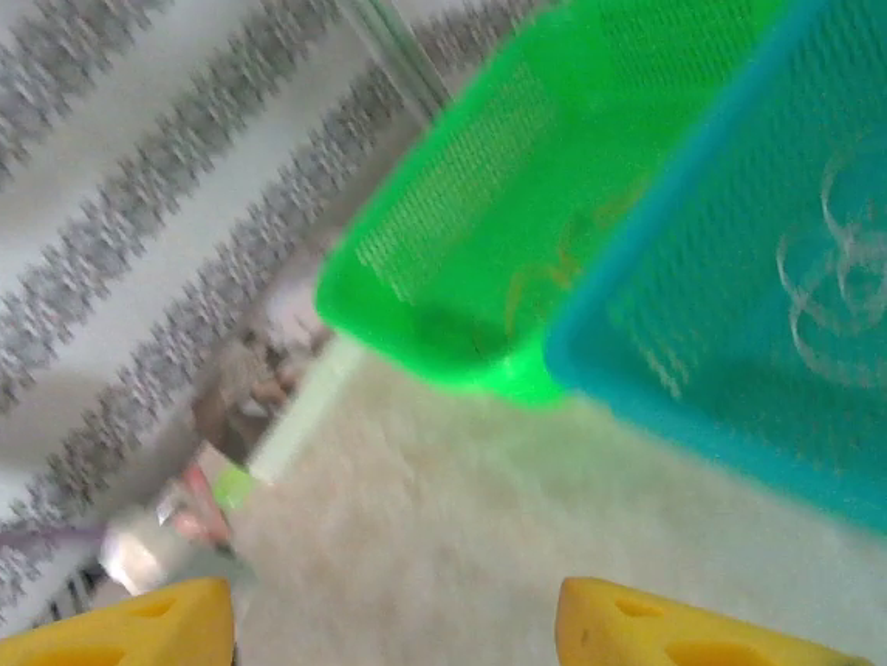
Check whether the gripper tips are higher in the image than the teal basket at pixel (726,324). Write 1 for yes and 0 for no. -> 0.
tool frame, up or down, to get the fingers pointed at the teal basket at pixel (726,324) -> Down.
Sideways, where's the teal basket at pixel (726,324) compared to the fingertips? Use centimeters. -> 19.6 cm to the right.
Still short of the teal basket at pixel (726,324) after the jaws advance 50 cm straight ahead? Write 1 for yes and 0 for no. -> 0
